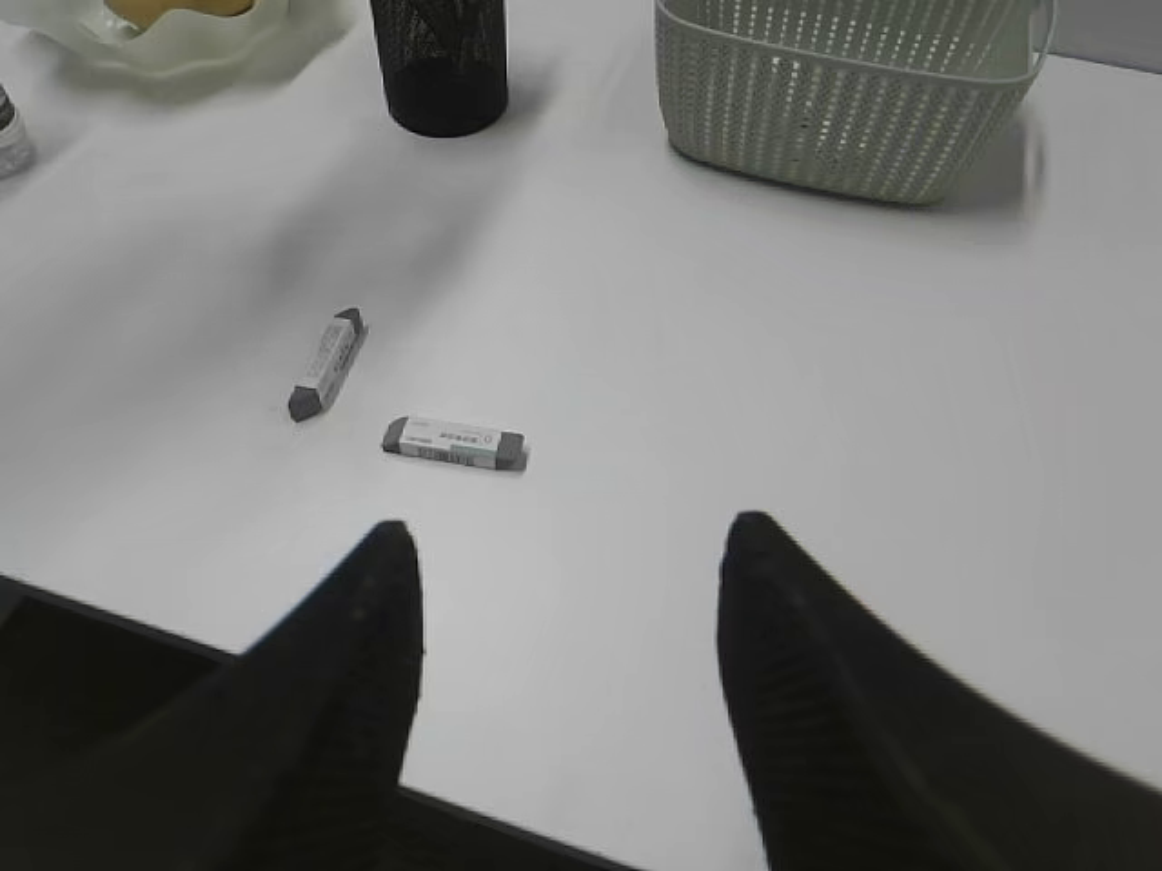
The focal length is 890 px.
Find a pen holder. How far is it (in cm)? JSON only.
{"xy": [438, 62], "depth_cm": 49.9}
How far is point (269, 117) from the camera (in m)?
0.534
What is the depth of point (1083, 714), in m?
0.324
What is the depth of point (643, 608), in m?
0.347
